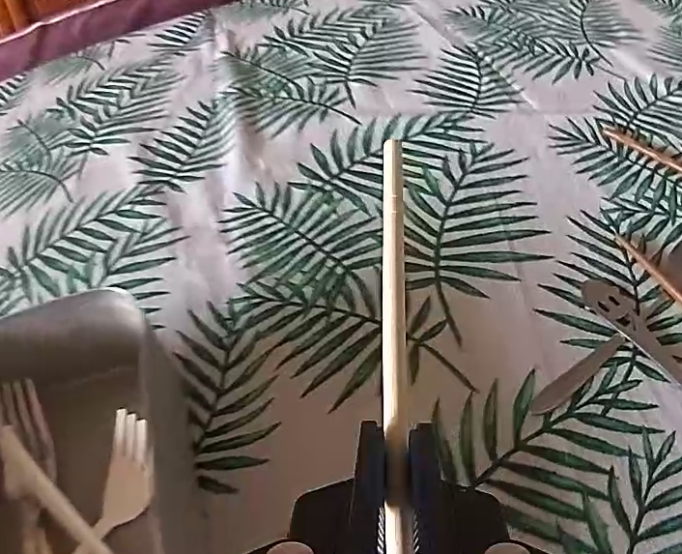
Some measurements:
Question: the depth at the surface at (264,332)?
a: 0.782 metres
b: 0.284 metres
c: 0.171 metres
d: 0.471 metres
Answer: b

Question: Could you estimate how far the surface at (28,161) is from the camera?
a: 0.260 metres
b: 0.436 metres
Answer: b

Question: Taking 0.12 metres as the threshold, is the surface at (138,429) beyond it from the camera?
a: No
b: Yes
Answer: b

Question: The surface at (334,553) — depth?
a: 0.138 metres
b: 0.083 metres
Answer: b

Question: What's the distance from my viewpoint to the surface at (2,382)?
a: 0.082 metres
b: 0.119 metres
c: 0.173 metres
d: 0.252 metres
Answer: d

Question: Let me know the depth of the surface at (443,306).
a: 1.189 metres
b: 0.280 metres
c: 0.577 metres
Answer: b

